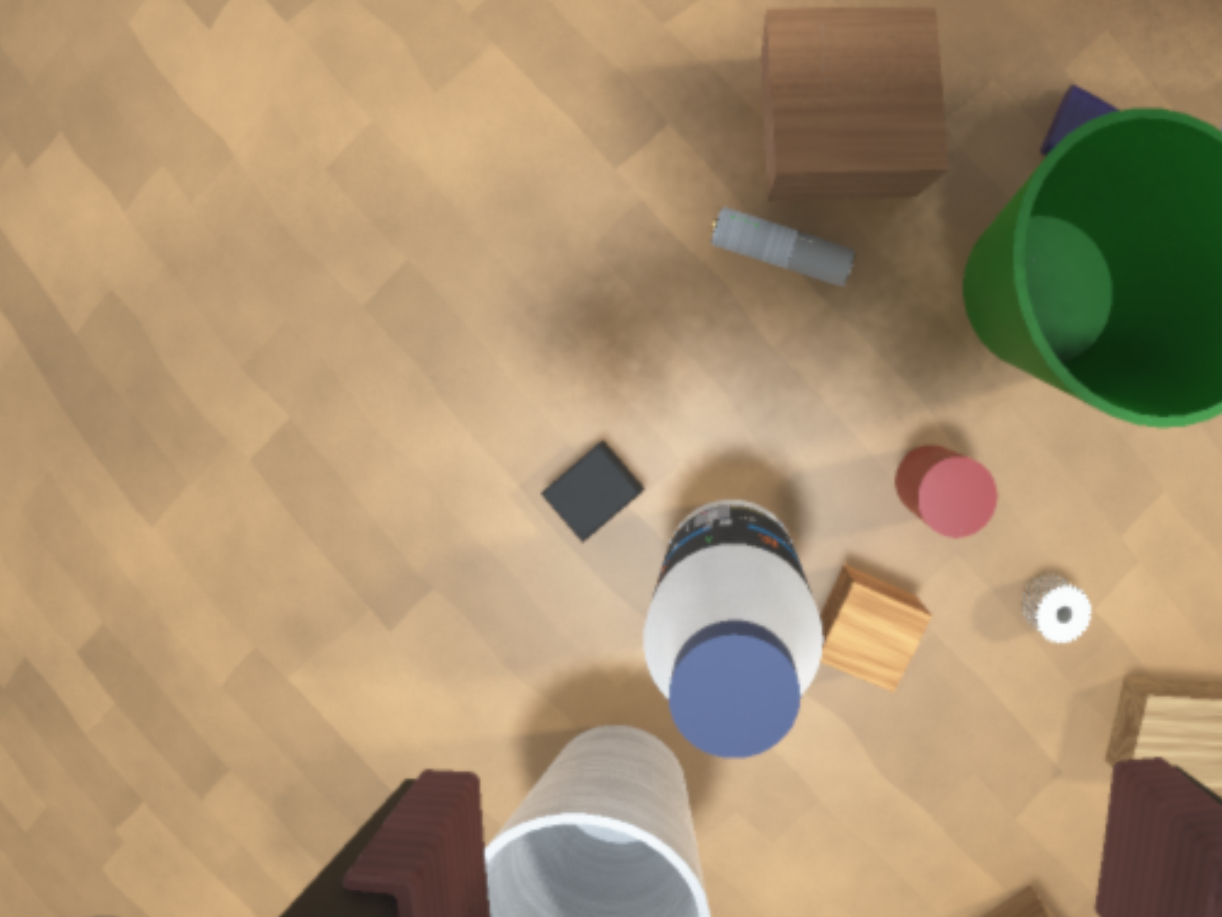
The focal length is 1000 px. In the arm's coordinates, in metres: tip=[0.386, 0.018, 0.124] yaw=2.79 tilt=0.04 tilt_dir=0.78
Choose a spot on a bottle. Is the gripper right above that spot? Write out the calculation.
Bottle: at (731, 610)
Going straight down, the gripper lands at: (761, 588)
Gap right in the picture ≈ -0.008 m
Gap up in the picture ≈ -0.003 m
Picture right, in the arm's axes = (cos(yaw), sin(yaw)) = (cos(2.79), sin(2.79)) = (-0.939, 0.344)
Picture up, in the arm's axes = (-sin(yaw), cos(yaw)) = (-0.344, -0.939)
Move = gap right × picture right + gap up × picture up = -0.008 × (-0.939, 0.344) + (-0.003) × (-0.344, -0.939) = (0.009, 0.000) m
Goal = tip + move = (0.386, 0.018) + (0.009, 0.000) = (0.395, 0.018) m
Distance to move = √(0.009² + 0.000²) = 0.009 m
Lined up (within 0.02 m)? 0.009 < 0.02, so yes
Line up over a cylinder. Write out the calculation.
Cylinder: at (946, 491)
Going straight down, the gripper lands at: (761, 588)
Gap right in the picture ≈ 0.062 m
Gap up in the picture ≈ 0.015 m
Picture right, in the arm's axes = (cos(yaw), sin(yaw)) = (cos(2.79), sin(2.79)) = (-0.939, 0.344)
Picture up, in the arm's axes = (-sin(yaw), cos(yaw)) = (-0.344, -0.939)
Move = gap right × picture right + gap up × picture up = 0.062 × (-0.939, 0.344) + 0.015 × (-0.344, -0.939) = (-0.063, 0.007) m
Goal = tip + move = (0.386, 0.018) + (-0.063, 0.007) = (0.323, 0.025) m
Distance to move = √((-0.063)² + 0.007²) = 0.063 m
Already lined up (within 0.02 m)? 0.063 ≥ 0.02, so no
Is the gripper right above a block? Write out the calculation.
Block: at (592, 491)
Going straight down, the gripper lands at: (761, 588)
Gap right in the picture ≈ -0.056 m
Gap up in the picture ≈ 0.011 m
Picture right, in the arm's axes = (cos(yaw), sin(yaw)) = (cos(2.79), sin(2.79)) = (-0.939, 0.344)
Picture up, in the arm's axes = (-sin(yaw), cos(yaw)) = (-0.344, -0.939)
Move = gap right × picture right + gap up × picture up = -0.056 × (-0.939, 0.344) + 0.011 × (-0.344, -0.939) = (0.049, -0.030) m
Goal = tip + move = (0.386, 0.018) + (0.049, -0.030) = (0.435, -0.012) m
Distance to move = √(0.049² + (-0.030)²) = 0.057 m
Lined up (within 0.02 m)? 0.057 ≥ 0.02, so no
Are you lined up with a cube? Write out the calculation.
Cube: at (871, 627)
Going straight down, the gripper lands at: (761, 588)
Gap right in the picture ≈ 0.041 m
Gap up in the picture ≈ -0.034 m
Picture right, in the arm's axes = (cos(yaw), sin(yaw)) = (cos(2.79), sin(2.79)) = (-0.939, 0.344)
Picture up, in the arm's axes = (-sin(yaw), cos(yaw)) = (-0.344, -0.939)
Move = gap right × picture right + gap up × picture up = 0.041 × (-0.939, 0.344) + (-0.034) × (-0.344, -0.939) = (-0.027, 0.046) m
Goal = tip + move = (0.386, 0.018) + (-0.027, 0.046) = (0.359, 0.064) m
Distance to move = √((-0.027)² + 0.046²) = 0.053 m
Lined up (within 0.02 m)? 0.053 ≥ 0.02, so no
